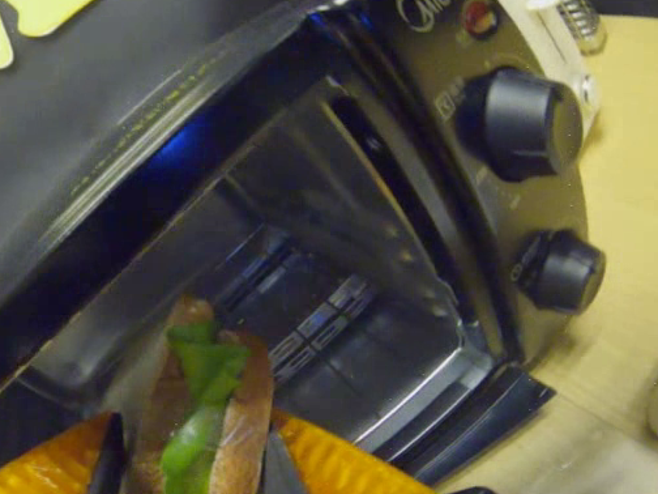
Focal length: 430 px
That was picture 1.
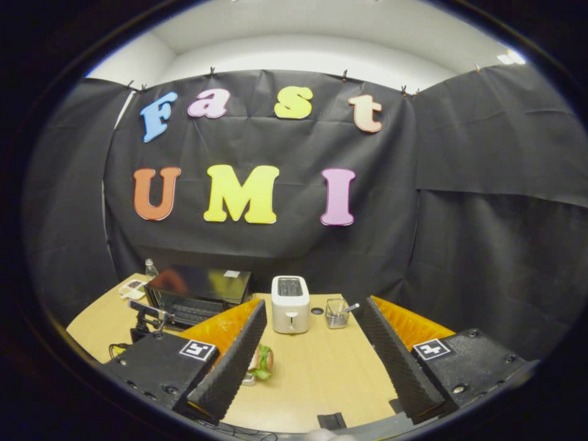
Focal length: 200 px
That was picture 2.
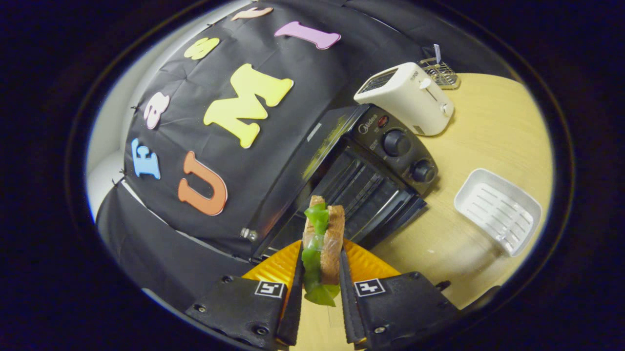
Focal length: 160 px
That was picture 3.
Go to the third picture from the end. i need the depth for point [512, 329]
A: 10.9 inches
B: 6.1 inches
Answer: B
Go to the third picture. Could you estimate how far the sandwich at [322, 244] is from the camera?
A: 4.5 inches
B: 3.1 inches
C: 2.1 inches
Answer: A
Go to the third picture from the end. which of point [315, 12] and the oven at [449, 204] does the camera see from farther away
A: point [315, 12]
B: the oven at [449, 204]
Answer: B
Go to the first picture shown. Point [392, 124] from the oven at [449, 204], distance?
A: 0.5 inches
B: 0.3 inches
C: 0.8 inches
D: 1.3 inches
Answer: D
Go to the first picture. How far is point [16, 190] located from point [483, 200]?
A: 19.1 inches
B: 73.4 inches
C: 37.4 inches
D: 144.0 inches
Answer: A
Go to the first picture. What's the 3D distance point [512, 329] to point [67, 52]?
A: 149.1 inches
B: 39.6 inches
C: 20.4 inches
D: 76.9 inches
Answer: C
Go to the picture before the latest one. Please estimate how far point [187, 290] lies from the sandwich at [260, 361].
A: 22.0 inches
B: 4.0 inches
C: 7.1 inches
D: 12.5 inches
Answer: D
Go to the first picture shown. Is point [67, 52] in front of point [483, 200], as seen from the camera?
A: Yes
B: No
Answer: B
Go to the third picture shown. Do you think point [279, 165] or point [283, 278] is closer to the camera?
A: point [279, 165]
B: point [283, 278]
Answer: B
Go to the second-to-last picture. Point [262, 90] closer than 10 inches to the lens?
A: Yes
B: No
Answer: B
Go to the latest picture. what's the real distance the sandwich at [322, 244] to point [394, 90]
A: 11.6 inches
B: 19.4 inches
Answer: A
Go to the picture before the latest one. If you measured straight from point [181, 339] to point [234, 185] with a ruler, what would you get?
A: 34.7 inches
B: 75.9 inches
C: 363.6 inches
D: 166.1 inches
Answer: A
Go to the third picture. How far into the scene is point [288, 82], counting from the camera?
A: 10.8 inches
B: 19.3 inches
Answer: B
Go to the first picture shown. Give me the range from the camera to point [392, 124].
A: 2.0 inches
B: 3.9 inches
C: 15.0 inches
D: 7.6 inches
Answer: B
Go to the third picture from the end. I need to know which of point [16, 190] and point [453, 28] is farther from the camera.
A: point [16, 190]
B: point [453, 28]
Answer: A
